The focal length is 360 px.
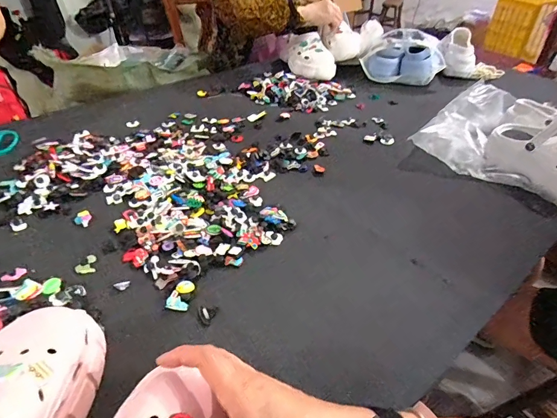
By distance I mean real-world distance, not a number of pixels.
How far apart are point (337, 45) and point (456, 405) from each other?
1.118m

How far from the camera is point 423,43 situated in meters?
1.030

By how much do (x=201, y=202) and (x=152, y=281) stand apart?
0.550 feet

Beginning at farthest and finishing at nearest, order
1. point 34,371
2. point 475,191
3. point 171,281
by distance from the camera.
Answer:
point 475,191 → point 171,281 → point 34,371

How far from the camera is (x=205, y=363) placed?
0.294 meters

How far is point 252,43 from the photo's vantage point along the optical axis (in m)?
1.255

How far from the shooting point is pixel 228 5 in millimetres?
979

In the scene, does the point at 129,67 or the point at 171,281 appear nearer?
the point at 171,281

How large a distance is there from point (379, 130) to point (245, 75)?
1.575 feet

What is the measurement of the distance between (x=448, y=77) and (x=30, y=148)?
107.8cm

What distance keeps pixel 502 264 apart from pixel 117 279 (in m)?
0.758

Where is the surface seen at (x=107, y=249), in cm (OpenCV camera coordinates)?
(-25.9, 6.2, 57.1)

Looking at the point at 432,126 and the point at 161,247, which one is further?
the point at 432,126

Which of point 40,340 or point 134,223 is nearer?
point 40,340

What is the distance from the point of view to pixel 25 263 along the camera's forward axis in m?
0.548

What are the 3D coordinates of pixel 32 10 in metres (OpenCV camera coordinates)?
(-1.472, -1.190, 2.272)

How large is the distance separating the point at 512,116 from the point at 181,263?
2.477 feet

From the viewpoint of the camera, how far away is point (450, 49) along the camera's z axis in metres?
1.112

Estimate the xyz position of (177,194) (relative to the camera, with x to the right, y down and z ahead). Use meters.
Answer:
(-0.176, -0.026, 0.652)

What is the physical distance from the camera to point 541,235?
0.678 metres

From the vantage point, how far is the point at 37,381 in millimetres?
325

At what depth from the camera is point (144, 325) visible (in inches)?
18.30

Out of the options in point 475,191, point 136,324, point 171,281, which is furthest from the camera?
point 475,191
